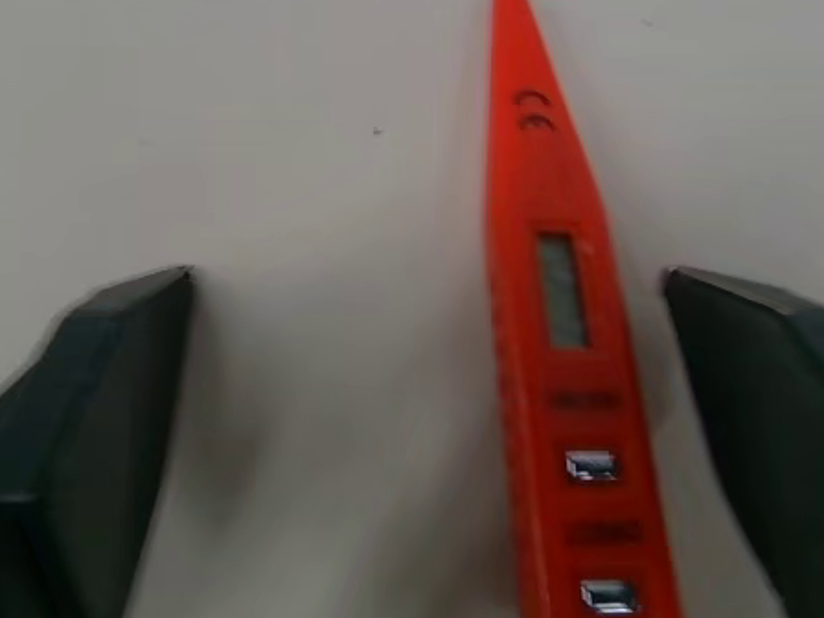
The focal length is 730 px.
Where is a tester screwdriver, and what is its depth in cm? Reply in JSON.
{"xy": [561, 343], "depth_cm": 9.1}
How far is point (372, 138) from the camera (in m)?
0.11
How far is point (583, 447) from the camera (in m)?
0.09
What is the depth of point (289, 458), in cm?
9.8
